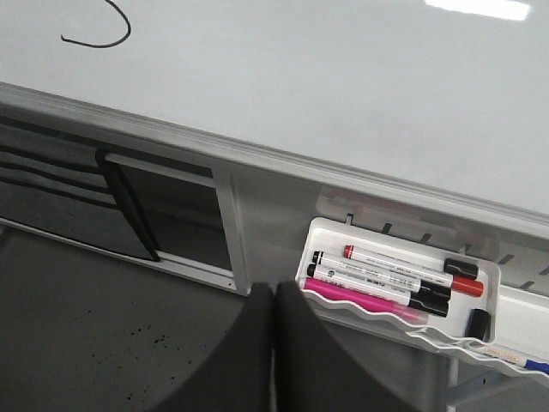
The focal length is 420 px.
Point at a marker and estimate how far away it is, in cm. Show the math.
Location: (460, 283)
Edges: (344, 250), (482, 290)
Span in the image = √((482 − 344)² + (290 − 250)²) = 144 px
Actual span ≈ 14.1 cm
Depth = focal length × actual span ÷ span in the image = 420 × 14.1 ÷ 144 = 41.1 cm
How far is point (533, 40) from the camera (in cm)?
26.0
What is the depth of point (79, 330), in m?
1.059
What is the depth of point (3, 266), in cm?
113.9
